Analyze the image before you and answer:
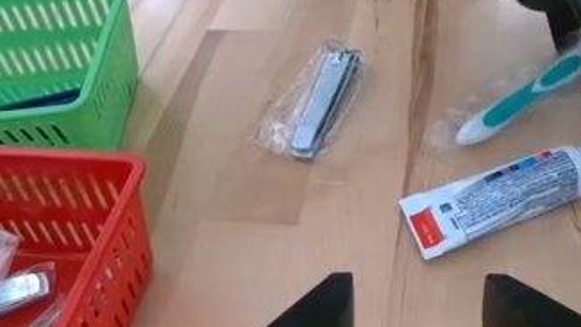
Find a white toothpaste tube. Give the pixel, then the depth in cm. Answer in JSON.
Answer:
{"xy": [510, 197], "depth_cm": 24.5}

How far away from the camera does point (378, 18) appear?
1.217ft

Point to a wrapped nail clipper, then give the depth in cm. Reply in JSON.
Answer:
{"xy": [317, 102], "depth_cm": 30.8}

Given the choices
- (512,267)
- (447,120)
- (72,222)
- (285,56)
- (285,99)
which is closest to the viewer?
(512,267)

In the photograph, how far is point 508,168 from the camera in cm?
25.3

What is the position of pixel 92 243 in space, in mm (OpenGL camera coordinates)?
(-86, -36, -265)

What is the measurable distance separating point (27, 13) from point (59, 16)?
0.017m

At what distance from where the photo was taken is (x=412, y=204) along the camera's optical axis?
0.257m

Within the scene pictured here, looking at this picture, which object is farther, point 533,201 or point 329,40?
point 329,40

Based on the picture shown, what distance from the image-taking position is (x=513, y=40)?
1.098 feet

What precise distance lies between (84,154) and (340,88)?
13.9cm

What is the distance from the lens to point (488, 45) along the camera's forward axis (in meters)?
0.336

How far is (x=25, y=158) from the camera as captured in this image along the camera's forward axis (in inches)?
9.48

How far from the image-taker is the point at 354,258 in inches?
9.78

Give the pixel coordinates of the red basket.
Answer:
[99, 234]

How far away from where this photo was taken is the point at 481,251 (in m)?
0.240

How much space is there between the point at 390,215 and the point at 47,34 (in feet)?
0.736

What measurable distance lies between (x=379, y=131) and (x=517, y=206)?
0.085m

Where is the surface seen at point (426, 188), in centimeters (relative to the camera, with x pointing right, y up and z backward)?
(6.5, -1.2, -26.9)

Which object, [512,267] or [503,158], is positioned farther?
[503,158]
